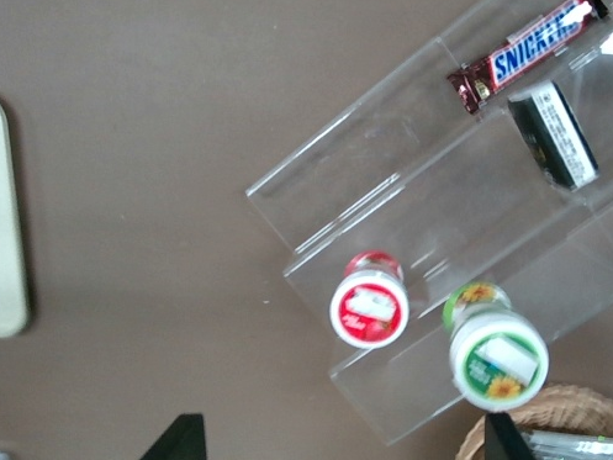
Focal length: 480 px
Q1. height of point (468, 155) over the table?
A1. 8.4 centimeters

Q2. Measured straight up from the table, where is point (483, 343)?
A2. 23.2 centimeters

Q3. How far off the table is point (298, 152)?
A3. 0.0 centimeters

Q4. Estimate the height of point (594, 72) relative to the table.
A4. 1.8 centimeters

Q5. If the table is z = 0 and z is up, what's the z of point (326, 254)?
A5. 8.7 centimeters

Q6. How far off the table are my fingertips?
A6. 34.7 centimeters

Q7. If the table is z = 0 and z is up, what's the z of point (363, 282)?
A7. 17.2 centimeters

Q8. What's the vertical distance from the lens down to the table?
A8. 48.4 centimeters

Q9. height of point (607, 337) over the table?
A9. 0.0 centimeters

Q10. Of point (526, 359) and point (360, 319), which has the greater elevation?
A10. point (526, 359)

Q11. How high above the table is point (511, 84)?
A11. 2.9 centimeters

